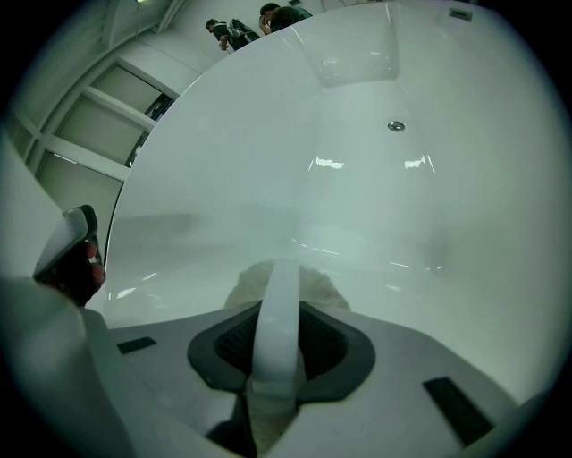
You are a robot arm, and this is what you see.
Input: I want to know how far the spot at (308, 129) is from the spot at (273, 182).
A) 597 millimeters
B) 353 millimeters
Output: B) 353 millimeters
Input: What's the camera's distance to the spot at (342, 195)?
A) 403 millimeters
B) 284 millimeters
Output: A) 403 millimeters
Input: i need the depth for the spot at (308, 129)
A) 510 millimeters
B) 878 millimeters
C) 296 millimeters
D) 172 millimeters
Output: A) 510 millimeters
